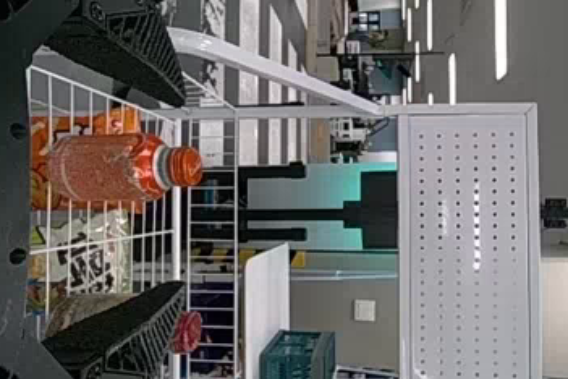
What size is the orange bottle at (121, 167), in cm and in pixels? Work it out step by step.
Actual size ≈ 13.4 cm
Edges: (49, 167), (201, 167)
Size in the image = 201 − 49 = 152 px
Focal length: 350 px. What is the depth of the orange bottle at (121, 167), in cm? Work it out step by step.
Depth = focal length × actual size ÷ size in the image = 350 × 13.4 ÷ 152 = 30.9 cm
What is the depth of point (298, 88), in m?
0.394
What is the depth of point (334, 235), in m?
2.250
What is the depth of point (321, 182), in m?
2.294
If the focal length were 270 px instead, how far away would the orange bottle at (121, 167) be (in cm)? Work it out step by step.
Depth = focal length × actual size ÷ size in the image = 270 × 13.4 ÷ 152 = 23.8 cm
